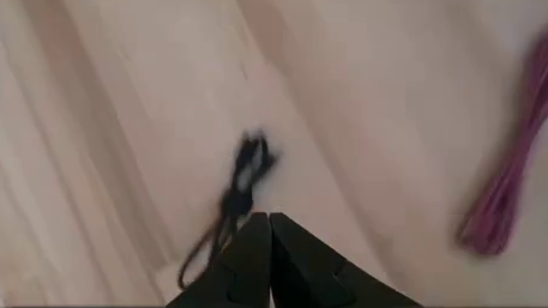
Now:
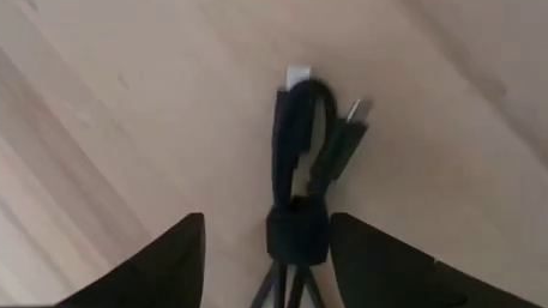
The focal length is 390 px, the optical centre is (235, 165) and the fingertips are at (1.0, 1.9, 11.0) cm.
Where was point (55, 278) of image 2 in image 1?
[73, 220]
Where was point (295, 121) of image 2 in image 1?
[249, 148]
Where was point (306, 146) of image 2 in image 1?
[250, 161]
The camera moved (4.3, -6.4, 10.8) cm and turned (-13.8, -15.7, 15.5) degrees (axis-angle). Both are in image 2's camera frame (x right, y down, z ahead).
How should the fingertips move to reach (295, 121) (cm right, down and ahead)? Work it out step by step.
In image 1: (249, 148)
Lens distortion: small
Corrected for the turn = (249, 148) rotated by (13.8, 15.7, -15.5) degrees = (343, 29)
Shift in y = 29 - 121 = -92 px
Pixels from centre = 29 - 165 = -136 px
Depth = (focal length * move down - pixels from centre * move ahead) / shift = (390 * (-6.4) - (-136) * 10.8) / (-92) = (-2496 - (-1468.8)) / (-92) = -1027.2 / (-92) = 11.2 cm
Right of the camera = (x - centre x) * depth / focal length = (295 - 235) * 11.2 / 390 = 1.7 cm
Down from the camera = (y - centre y) * depth / focal length = (121 - 165) * 11.2 / 390 = -1.3 cm
From the fingertips = (right, down, depth) - fingertips = (1.7, -1.3, 11.2) - (1.0, 1.9, 11.0) = (0.7, -3.2, 0.2) cm
Is that point where the fingertips would close? no
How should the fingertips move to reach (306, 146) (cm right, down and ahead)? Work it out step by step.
In image 1: (250, 161)
Lens distortion: small
Corrected for the turn = (250, 161) rotated by (13.8, 15.7, -15.5) degrees = (347, 43)
Shift in y = 43 - 146 = -103 px
Pixels from centre = 43 - 165 = -122 px
Depth = (focal length * move down - pixels from centre * move ahead) / shift = (390 * (-6.4) - (-122) * 10.8) / (-103) = (-2496 - (-1317.6)) / (-103) = -1178.4 / (-103) = 11.4 cm
Right of the camera = (x - centre x) * depth / focal length = (306 - 235) * 11.4 / 390 = 2.1 cm
Down from the camera = (y - centre y) * depth / focal length = (146 - 165) * 11.4 / 390 = -0.6 cm
From the fingertips = (right, down, depth) - fingertips = (2.1, -0.6, 11.4) - (1.0, 1.9, 11.0) = (1.1, -2.5, 0.4) cm
Is that point where the fingertips would close? no
